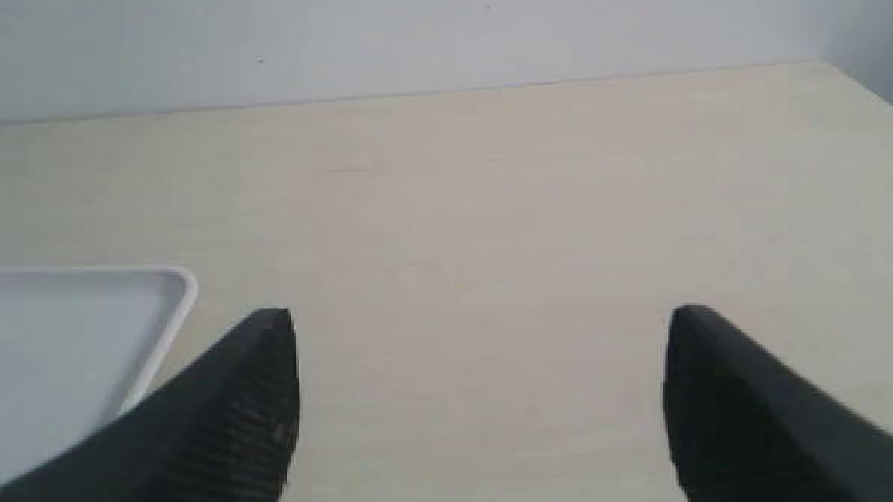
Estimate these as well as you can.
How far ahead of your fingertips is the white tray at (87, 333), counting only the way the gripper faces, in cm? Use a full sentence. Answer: The along-axis distance from the fingertips to the white tray at (87, 333) works out to 25.9 cm.
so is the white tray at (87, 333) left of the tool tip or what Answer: Yes.
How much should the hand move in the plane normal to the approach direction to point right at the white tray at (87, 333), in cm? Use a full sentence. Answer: The in-plane displacement from the gripper axis to the white tray at (87, 333) amounts to 21.7 cm left and 16.6 cm down.
